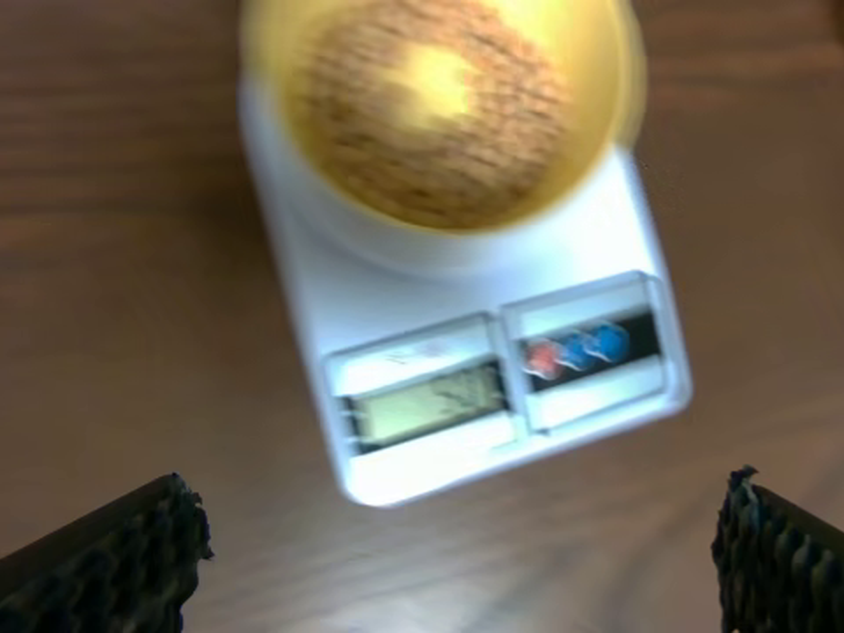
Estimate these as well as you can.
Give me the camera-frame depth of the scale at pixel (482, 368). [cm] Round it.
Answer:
23cm
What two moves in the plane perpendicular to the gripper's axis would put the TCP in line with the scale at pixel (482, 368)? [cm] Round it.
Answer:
right: 1cm / down: 5cm
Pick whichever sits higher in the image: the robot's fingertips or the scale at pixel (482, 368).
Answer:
the scale at pixel (482, 368)
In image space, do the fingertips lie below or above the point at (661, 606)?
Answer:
above
